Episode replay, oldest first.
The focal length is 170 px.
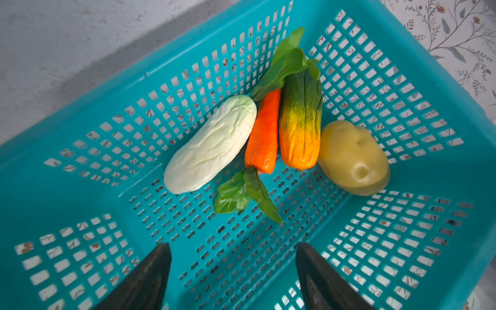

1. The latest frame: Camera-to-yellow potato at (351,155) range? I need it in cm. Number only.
18.8
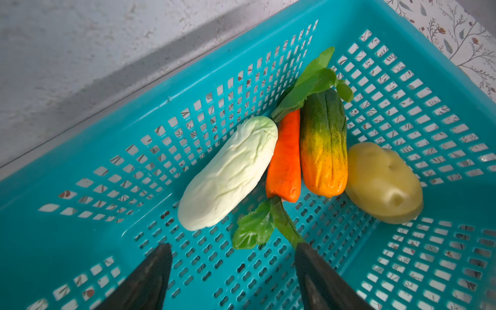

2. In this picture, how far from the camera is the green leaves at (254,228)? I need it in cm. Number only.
17.6
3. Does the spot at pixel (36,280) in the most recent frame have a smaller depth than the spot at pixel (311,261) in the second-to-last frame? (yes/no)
No.
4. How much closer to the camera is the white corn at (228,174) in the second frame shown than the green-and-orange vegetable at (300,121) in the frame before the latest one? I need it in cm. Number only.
3.2
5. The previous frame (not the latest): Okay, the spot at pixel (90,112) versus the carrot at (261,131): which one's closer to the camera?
spot at pixel (90,112)
